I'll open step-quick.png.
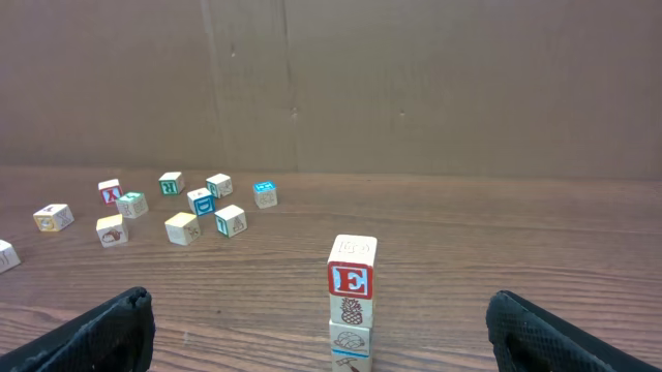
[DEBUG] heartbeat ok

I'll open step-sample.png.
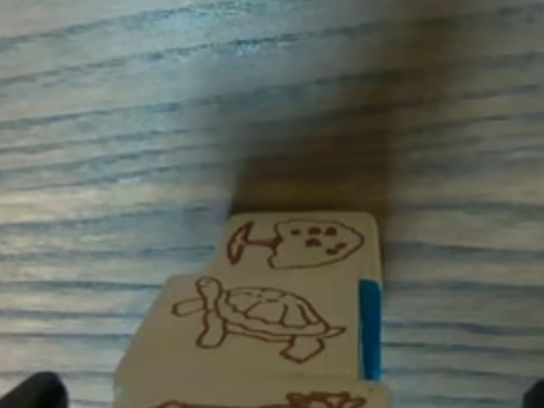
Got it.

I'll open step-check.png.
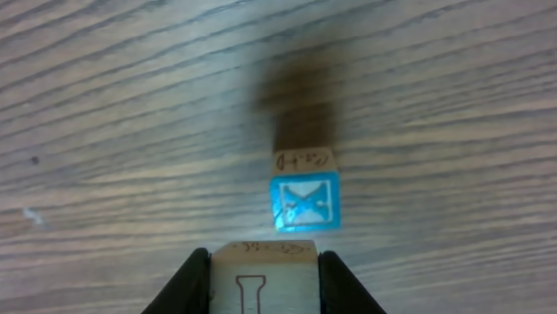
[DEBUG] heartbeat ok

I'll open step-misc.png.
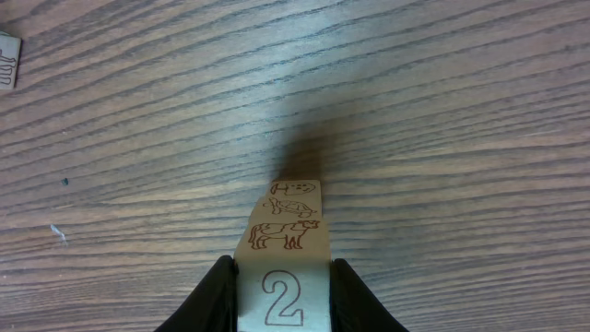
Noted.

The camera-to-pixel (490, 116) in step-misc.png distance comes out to 163 millimetres.
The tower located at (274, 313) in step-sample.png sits 100 millimetres from the camera.
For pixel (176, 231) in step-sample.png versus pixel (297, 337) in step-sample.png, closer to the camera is pixel (297, 337) in step-sample.png.
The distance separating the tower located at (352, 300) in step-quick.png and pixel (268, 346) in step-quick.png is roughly 118 millimetres.
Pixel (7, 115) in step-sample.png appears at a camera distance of 138 millimetres.
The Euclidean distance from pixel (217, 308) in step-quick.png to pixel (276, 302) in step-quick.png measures 60 millimetres.
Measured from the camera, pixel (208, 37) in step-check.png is 150 millimetres away.
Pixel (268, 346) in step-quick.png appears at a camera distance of 297 millimetres.
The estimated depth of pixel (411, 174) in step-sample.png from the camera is 133 millimetres.
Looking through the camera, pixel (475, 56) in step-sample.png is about 124 millimetres away.
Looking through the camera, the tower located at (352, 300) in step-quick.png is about 229 millimetres away.
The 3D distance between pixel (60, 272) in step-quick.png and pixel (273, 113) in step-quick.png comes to 394 millimetres.
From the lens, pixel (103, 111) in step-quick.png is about 696 millimetres away.
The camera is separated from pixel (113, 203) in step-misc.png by 189 millimetres.
